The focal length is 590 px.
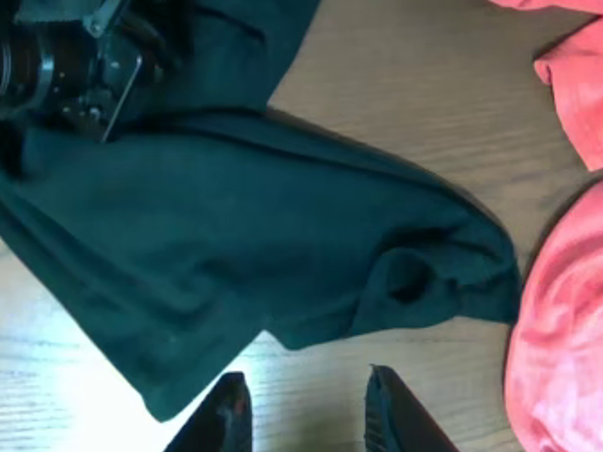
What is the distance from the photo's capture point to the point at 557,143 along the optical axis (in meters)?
0.439

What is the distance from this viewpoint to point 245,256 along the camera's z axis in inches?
16.26

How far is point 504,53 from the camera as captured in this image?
0.434m

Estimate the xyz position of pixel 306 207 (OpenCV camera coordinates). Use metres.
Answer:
(0.004, -0.013, 0.411)

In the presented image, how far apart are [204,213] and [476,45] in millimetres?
237

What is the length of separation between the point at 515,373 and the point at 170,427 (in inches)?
10.16

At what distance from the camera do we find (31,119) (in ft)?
1.312

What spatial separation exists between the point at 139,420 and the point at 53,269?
126 mm

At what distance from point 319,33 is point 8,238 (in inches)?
10.43

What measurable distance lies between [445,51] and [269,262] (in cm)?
20.4

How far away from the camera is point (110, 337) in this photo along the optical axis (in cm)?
42.2

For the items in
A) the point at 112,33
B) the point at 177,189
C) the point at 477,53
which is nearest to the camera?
the point at 112,33

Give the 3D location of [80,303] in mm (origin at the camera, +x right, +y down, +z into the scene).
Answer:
(-157, 54, 416)

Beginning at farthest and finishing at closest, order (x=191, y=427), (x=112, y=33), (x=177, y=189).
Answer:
(x=177, y=189), (x=112, y=33), (x=191, y=427)

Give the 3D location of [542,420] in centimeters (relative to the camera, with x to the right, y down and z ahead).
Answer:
(18.2, 14.6, 44.3)

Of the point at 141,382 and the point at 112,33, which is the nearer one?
the point at 112,33

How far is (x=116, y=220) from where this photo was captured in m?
0.400

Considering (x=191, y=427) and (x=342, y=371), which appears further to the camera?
(x=342, y=371)

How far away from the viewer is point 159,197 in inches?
15.65

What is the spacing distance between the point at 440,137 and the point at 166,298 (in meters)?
0.231

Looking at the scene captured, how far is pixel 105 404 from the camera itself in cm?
42.8

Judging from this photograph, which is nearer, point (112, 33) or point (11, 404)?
point (112, 33)

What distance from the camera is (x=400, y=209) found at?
41.7cm
